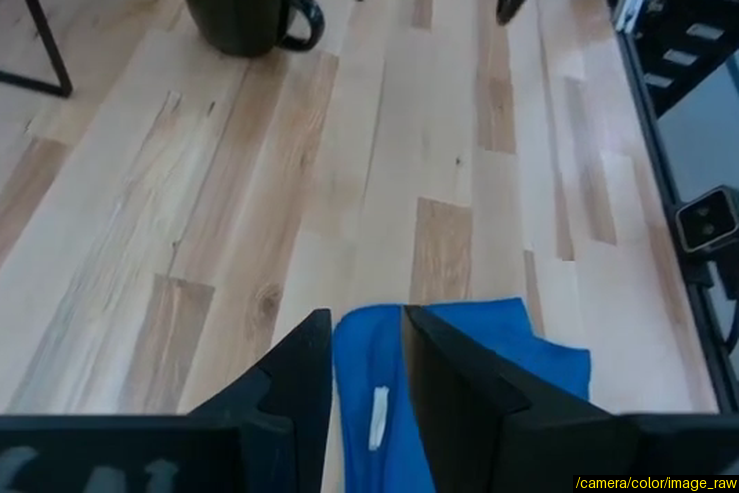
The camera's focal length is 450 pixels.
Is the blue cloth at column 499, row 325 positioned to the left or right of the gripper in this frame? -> Right.
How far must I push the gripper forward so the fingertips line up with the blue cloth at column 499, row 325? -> About 179 millimeters.
